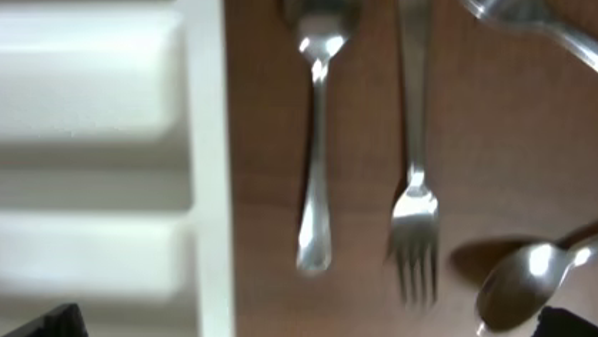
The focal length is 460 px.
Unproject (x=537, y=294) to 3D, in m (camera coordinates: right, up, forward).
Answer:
(0.141, -0.075, 0.271)

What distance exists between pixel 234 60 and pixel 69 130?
0.11 m

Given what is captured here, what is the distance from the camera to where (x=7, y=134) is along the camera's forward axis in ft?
0.94

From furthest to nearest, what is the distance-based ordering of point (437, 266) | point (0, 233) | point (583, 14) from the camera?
point (0, 233), point (437, 266), point (583, 14)

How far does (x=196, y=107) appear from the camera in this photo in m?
0.23

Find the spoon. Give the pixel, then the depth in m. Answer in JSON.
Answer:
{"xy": [317, 90], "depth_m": 0.264}

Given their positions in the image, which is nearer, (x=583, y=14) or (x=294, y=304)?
(x=583, y=14)

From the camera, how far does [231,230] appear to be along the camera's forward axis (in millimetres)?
288

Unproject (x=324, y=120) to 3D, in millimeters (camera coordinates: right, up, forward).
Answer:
(15, 28, 267)

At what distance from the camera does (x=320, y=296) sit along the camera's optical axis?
29.1 centimetres

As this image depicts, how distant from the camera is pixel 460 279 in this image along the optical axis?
28.0cm

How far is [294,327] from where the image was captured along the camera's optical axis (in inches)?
11.71

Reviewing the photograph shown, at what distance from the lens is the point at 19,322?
0.31 meters

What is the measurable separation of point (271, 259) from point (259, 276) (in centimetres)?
1.4

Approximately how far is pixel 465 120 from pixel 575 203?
0.266ft

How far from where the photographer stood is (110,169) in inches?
11.18

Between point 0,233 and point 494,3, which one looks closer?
point 494,3
